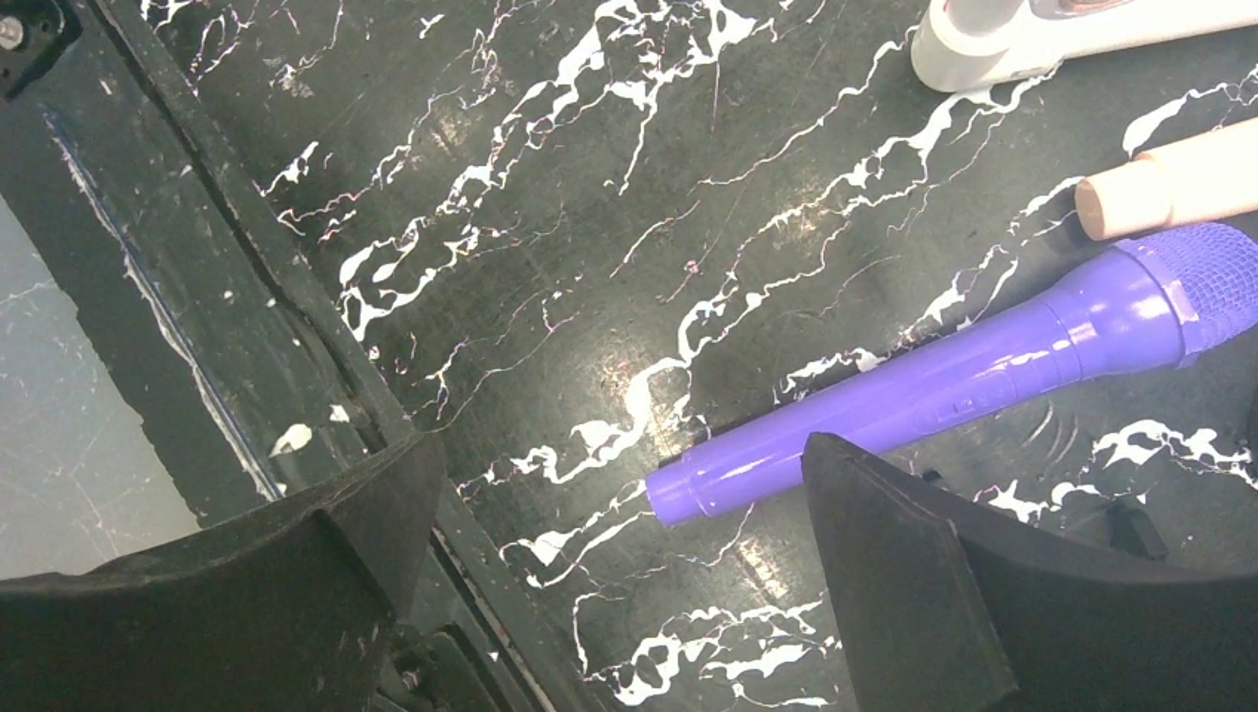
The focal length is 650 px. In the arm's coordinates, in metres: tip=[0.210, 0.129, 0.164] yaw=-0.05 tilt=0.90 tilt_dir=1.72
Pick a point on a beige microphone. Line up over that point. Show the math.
Beige microphone: pixel (1186, 184)
Going straight down, the gripper lands at: (701, 403)
Offset right in the image ≈ 0.177 m
Offset up in the image ≈ 0.082 m
Image right, in the arm's axes = (cos(yaw), sin(yaw)) = (cos(-0.05), sin(-0.05)) = (0.999, -0.050)
Image up, in the arm's axes = (-sin(yaw), cos(yaw)) = (0.050, 0.999)
Move = offset right · image right + offset up · image up = 0.177 · (0.999, -0.050) + 0.082 · (0.050, 0.999) = (0.181, 0.073) m
Target = tip + move = (0.210, 0.129) + (0.181, 0.073) = (0.391, 0.202) m
Distance to move = √(0.181² + 0.073²) = 0.195 m
Lined up to begin with (within 0.02 m)? 0.195 ≥ 0.02, so no
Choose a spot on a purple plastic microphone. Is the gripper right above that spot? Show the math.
Purple plastic microphone: pixel (1159, 300)
Going straight down, the gripper lands at: (701, 403)
Offset right in the image ≈ 0.160 m
Offset up in the image ≈ 0.039 m
Image right, in the arm's axes = (cos(yaw), sin(yaw)) = (cos(-0.05), sin(-0.05)) = (0.999, -0.050)
Image up, in the arm's axes = (-sin(yaw), cos(yaw)) = (0.050, 0.999)
Move = offset right · image right + offset up · image up = 0.160 · (0.999, -0.050) + 0.039 · (0.050, 0.999) = (0.162, 0.031) m
Target = tip + move = (0.210, 0.129) + (0.162, 0.031) = (0.372, 0.160) m
Distance to move = √(0.162² + 0.031²) = 0.165 m
Lined up (within 0.02 m)? 0.165 ≥ 0.02, so no
